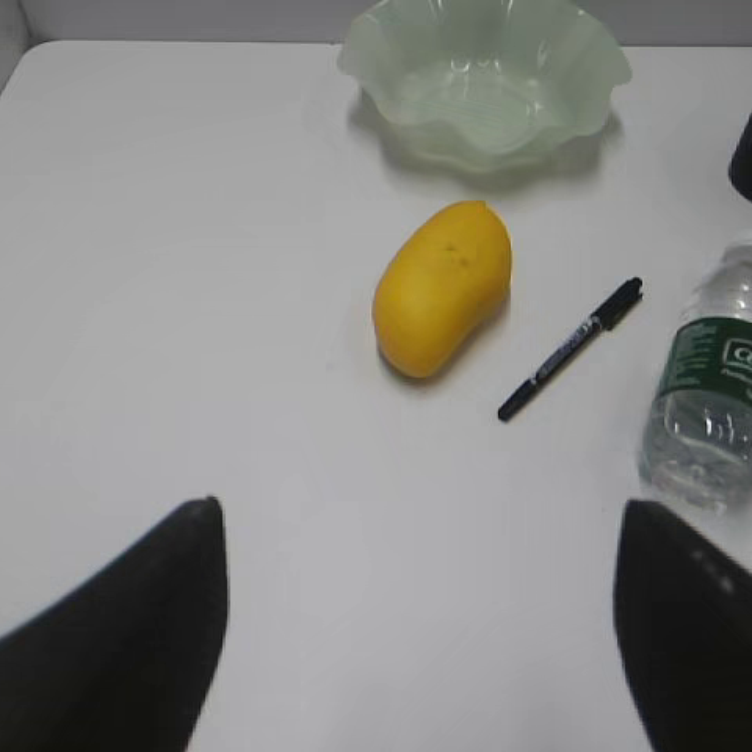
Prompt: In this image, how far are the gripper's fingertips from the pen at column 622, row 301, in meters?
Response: about 0.391 m

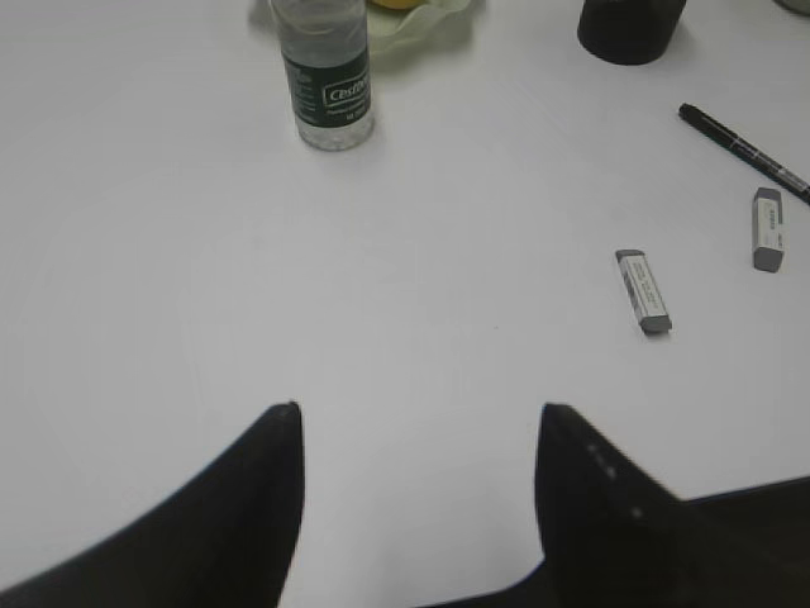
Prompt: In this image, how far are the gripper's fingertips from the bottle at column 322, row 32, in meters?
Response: about 0.332 m

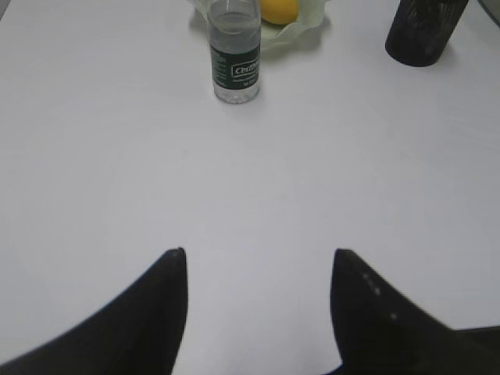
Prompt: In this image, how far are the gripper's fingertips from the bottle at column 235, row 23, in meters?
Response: about 0.339 m

